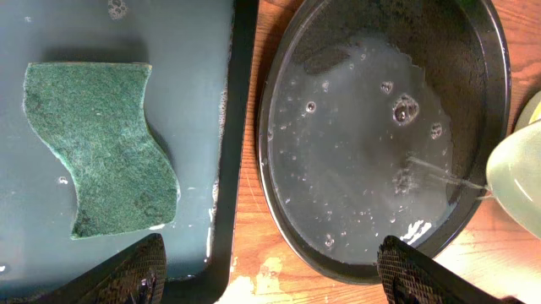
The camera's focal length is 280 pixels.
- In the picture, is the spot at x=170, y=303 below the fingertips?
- Yes.
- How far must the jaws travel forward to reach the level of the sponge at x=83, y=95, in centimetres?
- The forward distance from the fingertips along the tool axis to the sponge at x=83, y=95 is 11.4 centimetres.
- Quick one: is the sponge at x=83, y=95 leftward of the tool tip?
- Yes
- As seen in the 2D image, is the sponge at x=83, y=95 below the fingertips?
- No.
